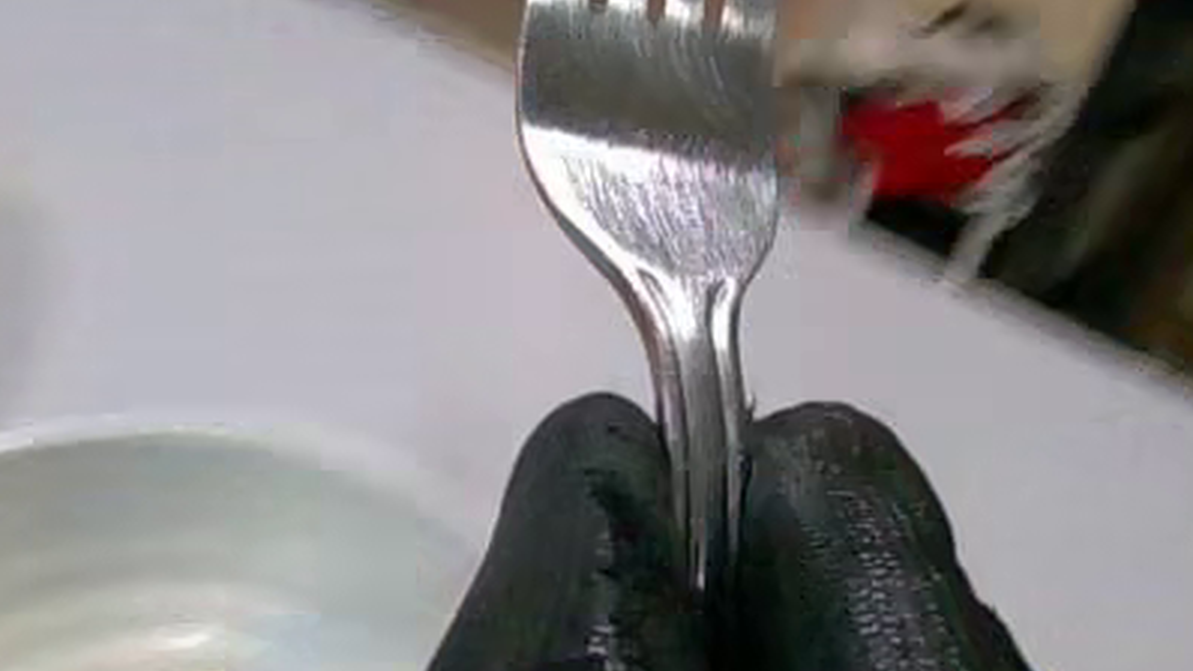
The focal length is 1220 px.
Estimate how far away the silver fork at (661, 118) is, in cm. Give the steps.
Actual size ≈ 2.5 cm
Opposite edges: (520, 104), (771, 130)
Size in pixels = √((771 − 520)² + (130 − 104)²) = 252 px
Depth = focal length × actual size ÷ size in pixels = 1220 × 2.5 ÷ 252 = 12.1 cm
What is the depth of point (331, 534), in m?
0.261
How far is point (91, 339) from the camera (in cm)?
37.8
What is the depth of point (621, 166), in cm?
11.3
